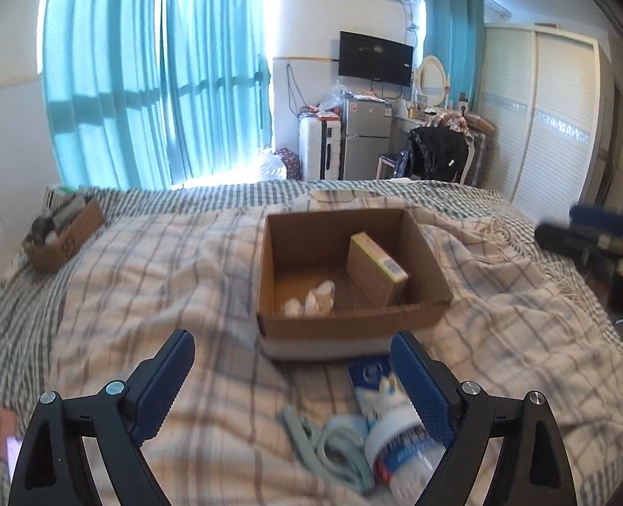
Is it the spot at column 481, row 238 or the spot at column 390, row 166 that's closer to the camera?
the spot at column 481, row 238
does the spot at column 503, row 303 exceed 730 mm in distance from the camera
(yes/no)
no
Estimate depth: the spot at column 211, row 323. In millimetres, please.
296 mm
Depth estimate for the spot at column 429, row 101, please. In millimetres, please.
2135 mm
